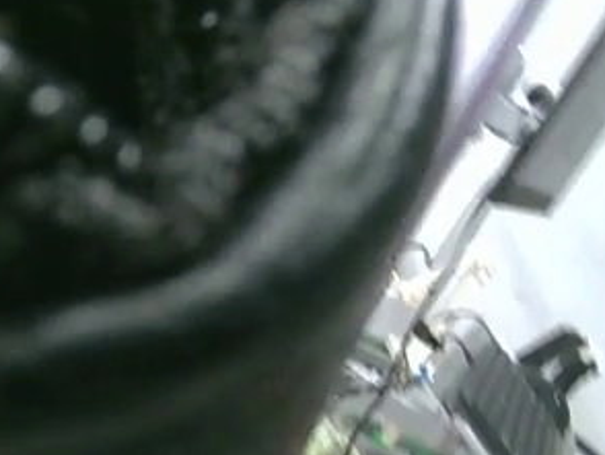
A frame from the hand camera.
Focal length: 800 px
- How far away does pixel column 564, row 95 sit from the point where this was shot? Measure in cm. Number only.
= 83.1
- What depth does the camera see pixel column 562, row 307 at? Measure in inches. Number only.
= 84.5
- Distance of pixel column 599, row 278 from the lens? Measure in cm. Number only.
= 214.5
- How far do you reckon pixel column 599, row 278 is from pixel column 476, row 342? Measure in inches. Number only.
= 54.1
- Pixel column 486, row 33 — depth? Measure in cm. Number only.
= 86.8
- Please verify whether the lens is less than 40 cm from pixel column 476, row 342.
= Nope
